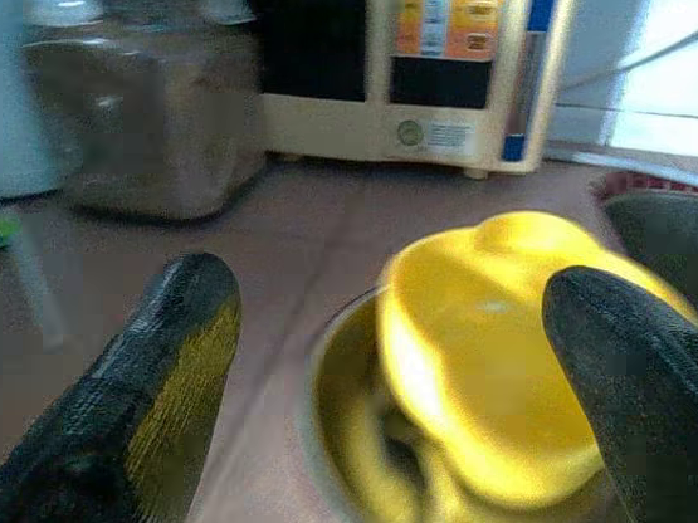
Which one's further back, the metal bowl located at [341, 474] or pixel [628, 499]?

the metal bowl located at [341, 474]

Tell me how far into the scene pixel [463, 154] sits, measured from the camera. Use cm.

37.1cm

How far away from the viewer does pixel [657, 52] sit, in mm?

451mm

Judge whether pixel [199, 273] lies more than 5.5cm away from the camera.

yes

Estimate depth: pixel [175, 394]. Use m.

0.070m

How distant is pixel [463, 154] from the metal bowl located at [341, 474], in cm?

27.6cm

